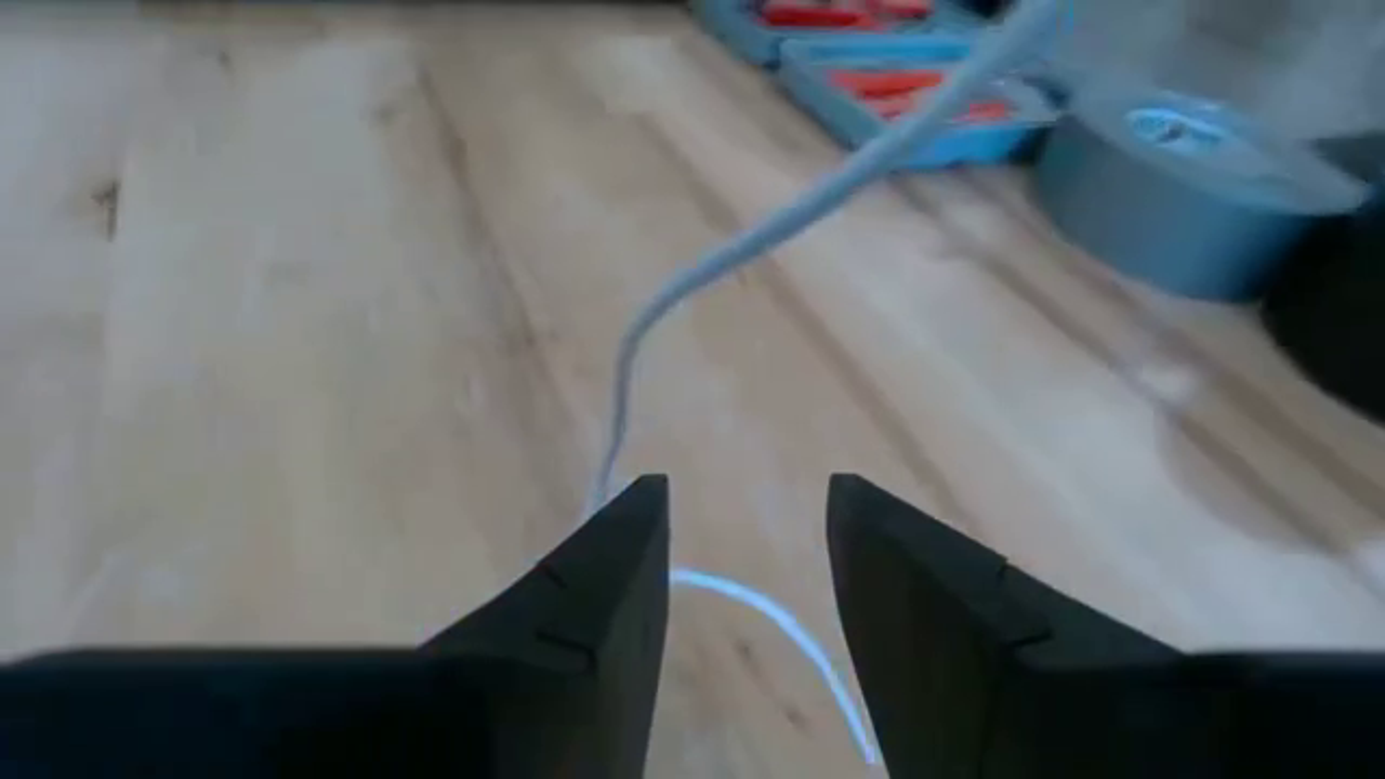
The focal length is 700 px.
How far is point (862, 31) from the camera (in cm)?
47.4
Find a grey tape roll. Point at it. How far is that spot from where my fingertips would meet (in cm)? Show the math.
Where the fingertips would meet: pixel (757, 501), depth: about 10.9 cm
Grey tape roll: pixel (1176, 191), depth: about 31.7 cm
Ahead = object depth - fingertip depth = 31.7 - 10.9 = 20.8 cm
Right of the fingertips: about 21.3 cm
Down from the fingertips: about -10.6 cm
Total distance = sqrt(ahead^2 + right^2 + down^2) = sqrt(20.8^2 + 21.3^2 + (-10.6)^2) = 31.6 cm
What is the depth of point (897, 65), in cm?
44.5
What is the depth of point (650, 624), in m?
0.078
